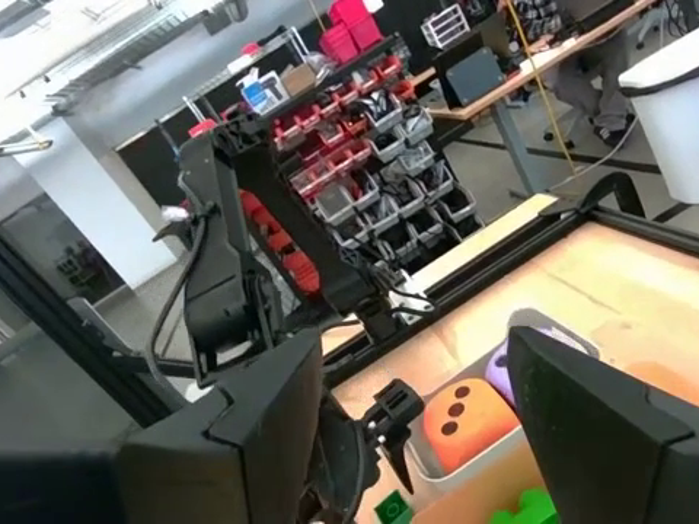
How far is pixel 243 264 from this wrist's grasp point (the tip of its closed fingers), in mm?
308

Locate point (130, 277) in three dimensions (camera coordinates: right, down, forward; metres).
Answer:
(-2.247, 0.158, 4.909)

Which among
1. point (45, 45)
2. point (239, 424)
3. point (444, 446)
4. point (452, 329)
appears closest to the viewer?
point (239, 424)

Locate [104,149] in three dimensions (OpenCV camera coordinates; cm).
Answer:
(-238.1, -109.7, 464.9)

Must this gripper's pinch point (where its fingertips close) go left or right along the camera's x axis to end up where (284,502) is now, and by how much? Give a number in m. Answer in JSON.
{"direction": "left", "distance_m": 0.025}

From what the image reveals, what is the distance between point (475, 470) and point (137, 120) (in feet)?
16.299

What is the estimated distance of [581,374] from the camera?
0.077 m

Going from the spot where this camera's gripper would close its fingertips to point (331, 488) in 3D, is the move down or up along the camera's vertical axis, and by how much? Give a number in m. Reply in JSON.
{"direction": "down", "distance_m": 0.154}

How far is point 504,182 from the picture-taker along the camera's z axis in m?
3.135

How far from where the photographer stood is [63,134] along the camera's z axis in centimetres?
447.4

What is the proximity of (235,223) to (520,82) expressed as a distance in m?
2.047

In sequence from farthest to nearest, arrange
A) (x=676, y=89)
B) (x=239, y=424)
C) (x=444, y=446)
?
(x=676, y=89), (x=444, y=446), (x=239, y=424)

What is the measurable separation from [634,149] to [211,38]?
3804mm

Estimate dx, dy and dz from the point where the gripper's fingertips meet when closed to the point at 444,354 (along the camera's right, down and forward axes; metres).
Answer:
(0.119, 0.110, 0.545)

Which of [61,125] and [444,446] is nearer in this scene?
[444,446]

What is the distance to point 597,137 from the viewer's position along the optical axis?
2.849 m

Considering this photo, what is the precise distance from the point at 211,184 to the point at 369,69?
6.156ft

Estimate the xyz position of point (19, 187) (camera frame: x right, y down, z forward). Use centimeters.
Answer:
(-309.5, -70.4, 450.8)

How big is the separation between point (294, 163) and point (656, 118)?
5.138 ft

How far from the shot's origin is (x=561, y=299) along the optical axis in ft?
2.009

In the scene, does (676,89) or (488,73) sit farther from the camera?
(488,73)

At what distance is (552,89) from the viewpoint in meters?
2.750

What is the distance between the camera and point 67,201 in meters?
4.638

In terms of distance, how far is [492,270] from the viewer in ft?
2.414

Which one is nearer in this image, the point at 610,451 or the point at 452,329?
the point at 610,451

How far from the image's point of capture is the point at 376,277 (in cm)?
70.2

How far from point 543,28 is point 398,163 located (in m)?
1.046
